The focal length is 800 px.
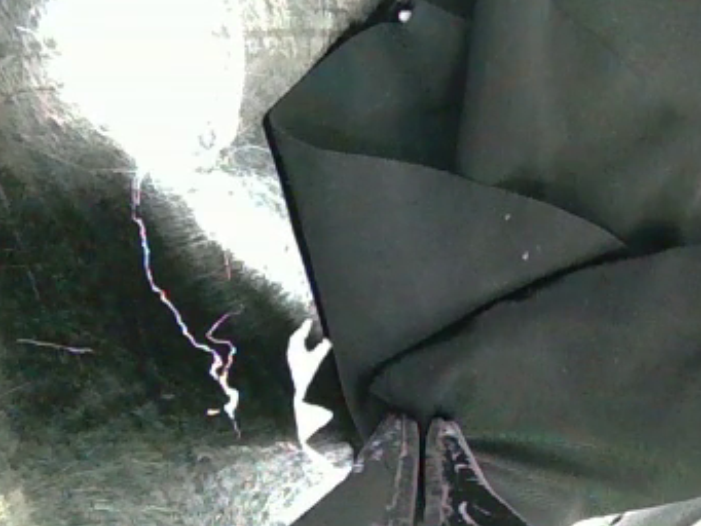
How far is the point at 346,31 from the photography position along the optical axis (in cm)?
12.7

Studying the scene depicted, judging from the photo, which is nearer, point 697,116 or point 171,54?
point 171,54

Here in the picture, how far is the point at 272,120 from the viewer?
0.415 ft

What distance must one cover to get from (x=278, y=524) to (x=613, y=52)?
10.7cm

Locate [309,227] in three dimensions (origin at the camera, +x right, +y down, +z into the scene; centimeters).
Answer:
(-0.6, -0.6, 13.3)

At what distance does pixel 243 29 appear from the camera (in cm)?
12.2

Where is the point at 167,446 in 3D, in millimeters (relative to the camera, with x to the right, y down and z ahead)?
(-30, 31, 134)

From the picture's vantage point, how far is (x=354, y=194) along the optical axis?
0.13 meters

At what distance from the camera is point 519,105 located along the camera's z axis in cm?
13.9

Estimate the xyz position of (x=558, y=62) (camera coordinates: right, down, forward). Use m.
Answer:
(0.037, -0.035, 0.142)

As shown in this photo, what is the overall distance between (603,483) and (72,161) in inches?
4.31

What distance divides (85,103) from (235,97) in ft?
0.07

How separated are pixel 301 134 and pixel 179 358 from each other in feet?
0.13

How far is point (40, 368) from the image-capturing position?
123 mm

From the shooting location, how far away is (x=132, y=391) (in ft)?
0.42

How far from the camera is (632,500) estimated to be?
0.15 metres

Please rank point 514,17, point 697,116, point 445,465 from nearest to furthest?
point 445,465, point 514,17, point 697,116

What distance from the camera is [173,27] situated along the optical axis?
118mm

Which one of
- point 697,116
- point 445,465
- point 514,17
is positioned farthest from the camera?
point 697,116

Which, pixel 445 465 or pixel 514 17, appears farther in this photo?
pixel 514 17

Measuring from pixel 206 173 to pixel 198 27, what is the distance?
2.1 centimetres

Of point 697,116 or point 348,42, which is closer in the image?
point 348,42

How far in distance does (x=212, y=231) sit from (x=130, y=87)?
0.02 m
